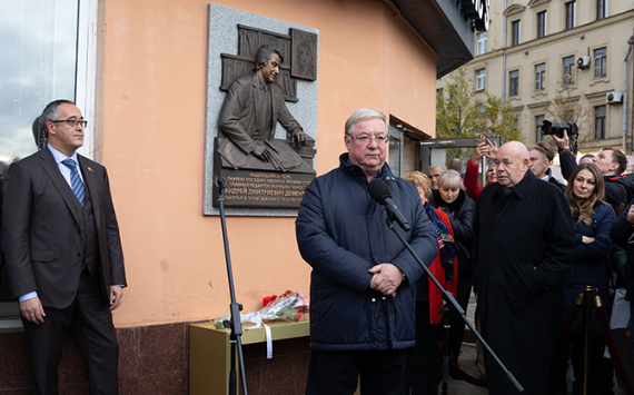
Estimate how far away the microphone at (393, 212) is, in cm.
271.3
